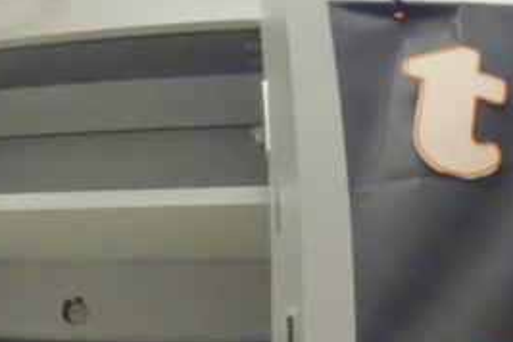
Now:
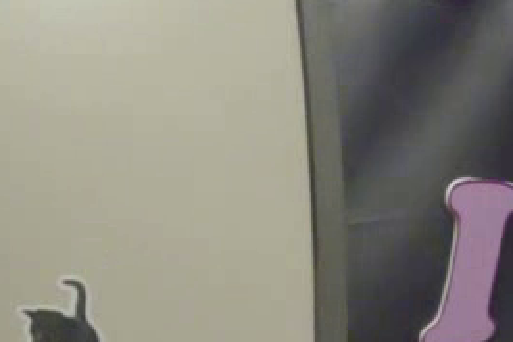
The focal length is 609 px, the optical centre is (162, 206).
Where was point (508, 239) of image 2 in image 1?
out of view
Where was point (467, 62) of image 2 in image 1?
[495, 243]
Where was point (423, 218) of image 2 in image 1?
out of view
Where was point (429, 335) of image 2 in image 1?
out of view
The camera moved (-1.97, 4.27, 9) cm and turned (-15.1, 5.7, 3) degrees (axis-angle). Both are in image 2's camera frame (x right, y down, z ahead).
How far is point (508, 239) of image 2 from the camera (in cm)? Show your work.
In image 1: out of view, so can't triangulate
Depth ≈ 79.9 cm
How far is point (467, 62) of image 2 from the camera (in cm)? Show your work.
In image 1: (495, 243)
Lens distortion: too large to triangulate
Depth ≈ 79.5 cm
